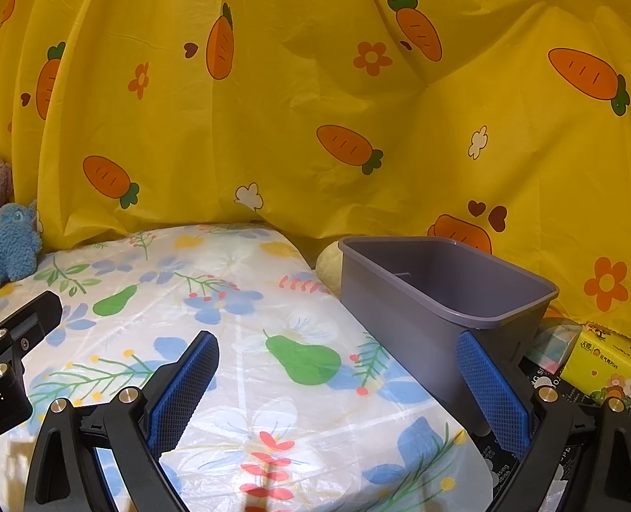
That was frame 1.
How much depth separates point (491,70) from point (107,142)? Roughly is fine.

9 centimeters.

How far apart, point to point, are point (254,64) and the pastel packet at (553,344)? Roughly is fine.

75 centimeters.

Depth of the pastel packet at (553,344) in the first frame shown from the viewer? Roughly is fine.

30 centimeters.

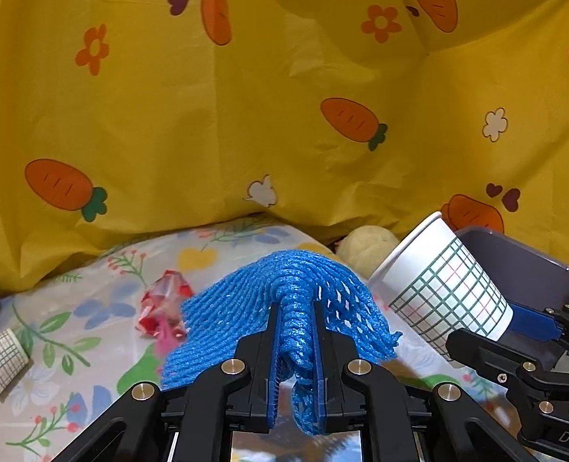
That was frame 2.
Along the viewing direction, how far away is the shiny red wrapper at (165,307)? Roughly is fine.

29 centimeters.

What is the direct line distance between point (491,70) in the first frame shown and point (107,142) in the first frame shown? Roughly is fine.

81 centimeters.

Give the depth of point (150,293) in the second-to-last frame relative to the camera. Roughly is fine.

37 centimeters.

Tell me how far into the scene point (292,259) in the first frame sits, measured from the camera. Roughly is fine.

48 centimeters.

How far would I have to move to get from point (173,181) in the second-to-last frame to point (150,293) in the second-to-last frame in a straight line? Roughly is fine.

26 centimeters.

